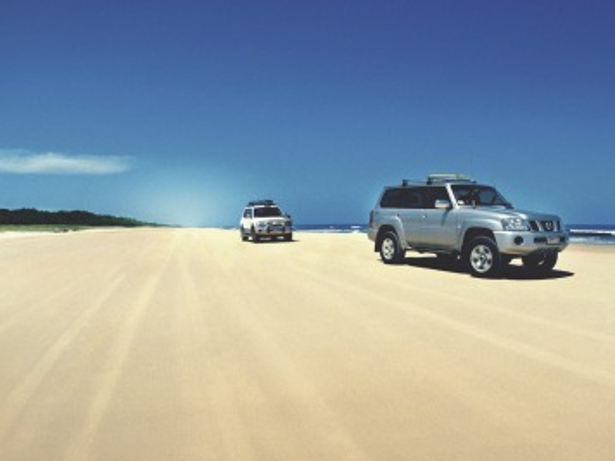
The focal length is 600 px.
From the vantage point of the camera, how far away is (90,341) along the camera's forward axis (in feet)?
23.0

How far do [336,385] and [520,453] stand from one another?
1.80 meters

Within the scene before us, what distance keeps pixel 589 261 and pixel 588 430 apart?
16.8 metres

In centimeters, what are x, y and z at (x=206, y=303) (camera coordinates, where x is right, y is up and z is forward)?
(-167, -121, 989)

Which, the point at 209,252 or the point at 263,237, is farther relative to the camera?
the point at 263,237

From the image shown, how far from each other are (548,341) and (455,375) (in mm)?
2126

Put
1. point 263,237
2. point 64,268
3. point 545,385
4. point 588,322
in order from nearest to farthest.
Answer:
point 545,385 < point 588,322 < point 64,268 < point 263,237

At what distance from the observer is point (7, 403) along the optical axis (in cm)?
481

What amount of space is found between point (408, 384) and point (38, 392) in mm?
3181

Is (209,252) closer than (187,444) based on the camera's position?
No

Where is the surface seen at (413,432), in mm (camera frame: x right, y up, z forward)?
(740, -1411, 4118)

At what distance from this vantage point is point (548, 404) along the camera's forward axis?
15.4 feet

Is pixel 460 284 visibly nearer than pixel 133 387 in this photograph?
No

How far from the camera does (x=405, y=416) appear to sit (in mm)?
4419

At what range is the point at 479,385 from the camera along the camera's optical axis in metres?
5.17

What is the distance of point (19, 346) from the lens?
267 inches

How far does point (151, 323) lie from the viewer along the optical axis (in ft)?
26.5

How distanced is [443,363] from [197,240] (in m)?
30.5

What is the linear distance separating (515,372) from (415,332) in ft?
6.37

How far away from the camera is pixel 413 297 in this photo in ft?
34.6

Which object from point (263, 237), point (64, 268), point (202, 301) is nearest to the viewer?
point (202, 301)

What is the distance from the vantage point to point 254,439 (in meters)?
4.03

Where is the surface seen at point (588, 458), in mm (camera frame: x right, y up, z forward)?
(1753, -1427, 3676)
